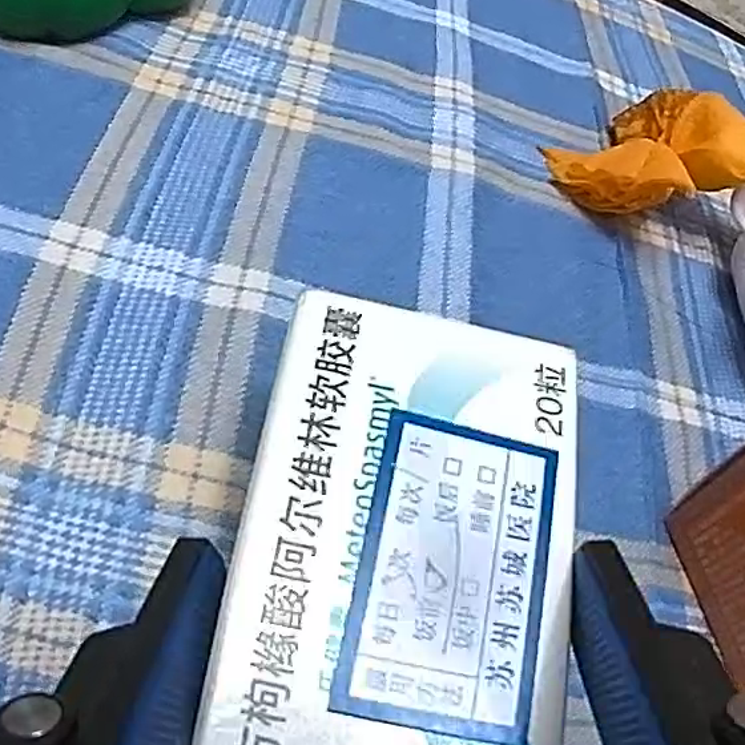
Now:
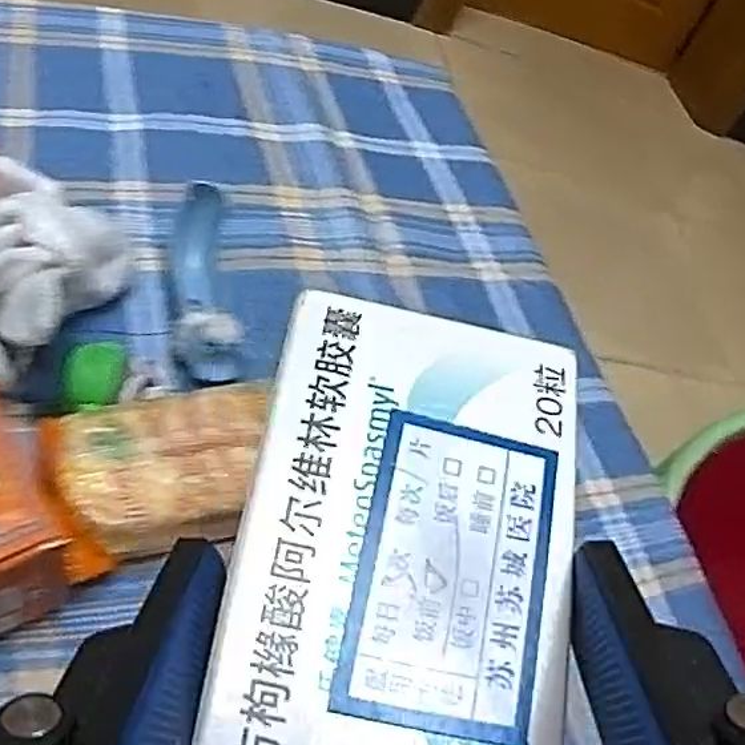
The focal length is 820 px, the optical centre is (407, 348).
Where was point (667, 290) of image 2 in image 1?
out of view
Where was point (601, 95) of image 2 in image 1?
out of view
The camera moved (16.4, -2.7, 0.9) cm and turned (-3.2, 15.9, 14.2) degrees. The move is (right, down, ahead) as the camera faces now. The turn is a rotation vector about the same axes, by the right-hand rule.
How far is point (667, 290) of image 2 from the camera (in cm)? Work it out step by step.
Same point in image 1: out of view, so can't triangulate
Estimated depth ≈ 151.4 cm
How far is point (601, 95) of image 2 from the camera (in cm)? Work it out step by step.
Same point in image 1: out of view, so can't triangulate
Estimated depth ≈ 199.7 cm
